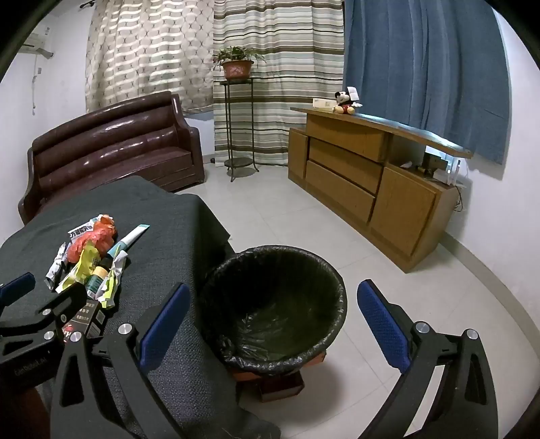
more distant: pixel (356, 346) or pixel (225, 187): Pixel (225, 187)
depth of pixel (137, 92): 144.6cm
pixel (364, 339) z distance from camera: 64.3cm
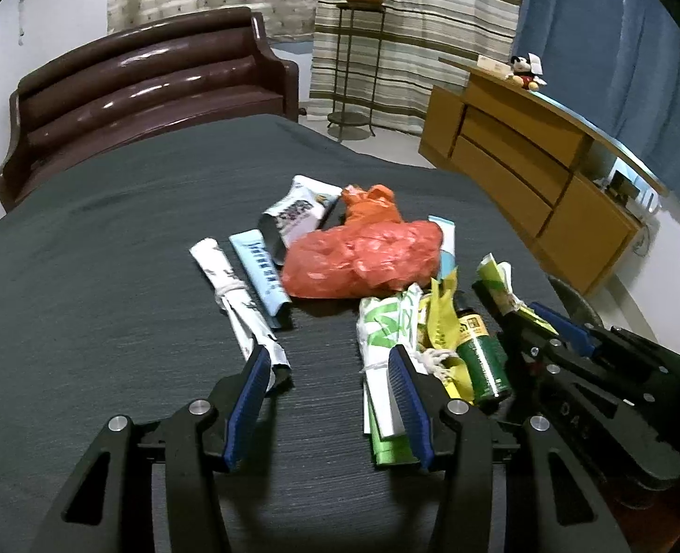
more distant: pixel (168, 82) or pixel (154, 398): Pixel (168, 82)
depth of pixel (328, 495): 9.7cm
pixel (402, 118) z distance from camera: 180.1cm
